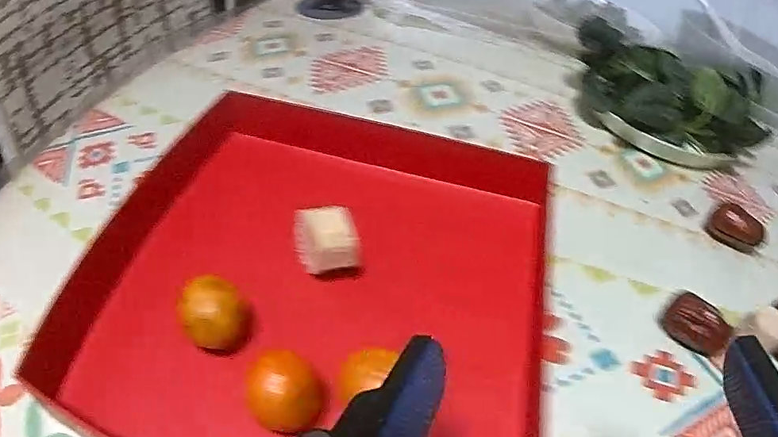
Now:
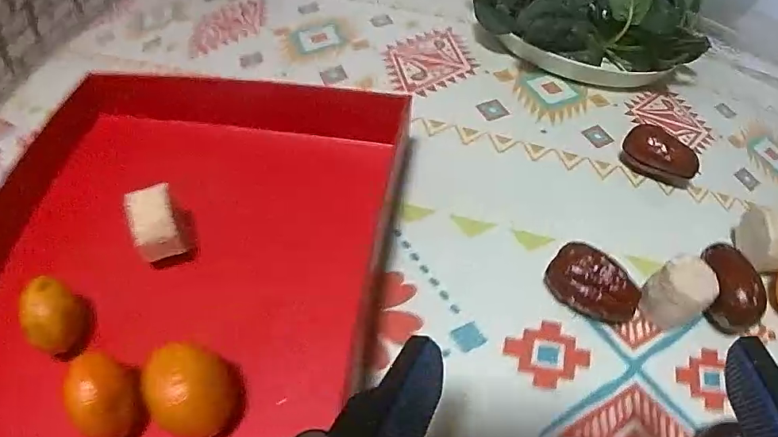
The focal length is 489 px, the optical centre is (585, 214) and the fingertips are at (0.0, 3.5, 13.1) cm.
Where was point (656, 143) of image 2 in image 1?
[735, 217]
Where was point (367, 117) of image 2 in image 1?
[516, 178]
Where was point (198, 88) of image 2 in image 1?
[352, 127]
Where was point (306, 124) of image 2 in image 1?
[458, 176]
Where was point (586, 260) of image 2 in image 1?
[694, 305]
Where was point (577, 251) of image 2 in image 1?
[687, 297]
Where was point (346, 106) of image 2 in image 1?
[496, 166]
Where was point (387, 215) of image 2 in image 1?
[536, 260]
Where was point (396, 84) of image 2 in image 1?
[521, 148]
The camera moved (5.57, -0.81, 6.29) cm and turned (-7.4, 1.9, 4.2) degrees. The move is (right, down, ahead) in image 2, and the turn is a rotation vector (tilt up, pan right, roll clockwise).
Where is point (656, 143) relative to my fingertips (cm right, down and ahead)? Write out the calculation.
In image 1: (735, 217)
Lens distortion: too large to triangulate
Depth ≈ 29.0 cm
Right of the camera = (x - centre x) × depth / focal length = (656 - 585) × 29.0 / 489 = 4.2 cm
Down from the camera = (y - centre y) × depth / focal length = (143 - 214) × 29.0 / 489 = -4.2 cm
From the fingertips = (right, down, depth) - fingertips = (4.2, -4.2, 29.0) - (0.0, 3.5, 13.1) = (4.2, -7.7, 15.9) cm
If I closed now, would that point be between the fingertips? no
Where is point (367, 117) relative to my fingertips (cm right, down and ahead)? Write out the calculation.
In image 1: (516, 178)
Lens distortion: too large to triangulate
Depth ≈ 23.8 cm
Right of the camera ≈ -11.6 cm
Down from the camera ≈ -5.2 cm
From the fingertips = (right, down, depth) - fingertips = (-11.6, -5.2, 23.8) - (0.0, 3.5, 13.1) = (-11.6, -8.7, 10.7) cm
If I closed now, would that point be between the fingertips? no
